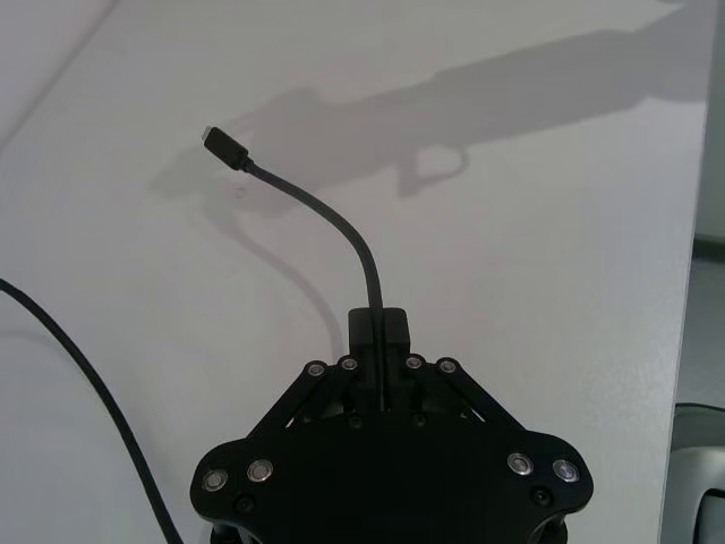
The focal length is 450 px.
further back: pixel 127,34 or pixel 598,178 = pixel 127,34
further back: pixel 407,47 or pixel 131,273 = pixel 407,47
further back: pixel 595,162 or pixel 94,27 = pixel 94,27
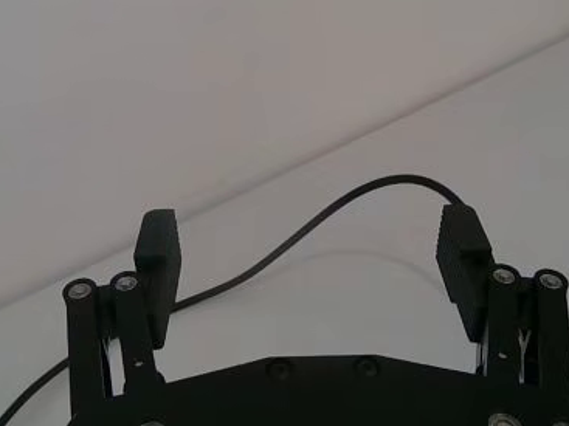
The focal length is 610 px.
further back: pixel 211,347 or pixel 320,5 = pixel 320,5
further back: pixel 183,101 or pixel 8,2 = pixel 183,101
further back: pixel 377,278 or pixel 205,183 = pixel 205,183
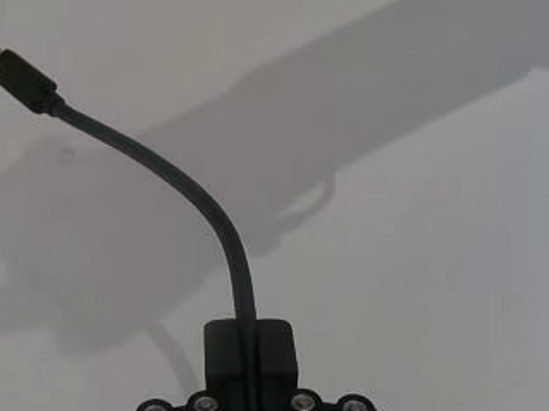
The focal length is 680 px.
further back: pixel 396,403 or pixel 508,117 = pixel 508,117
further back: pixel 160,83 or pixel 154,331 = pixel 160,83
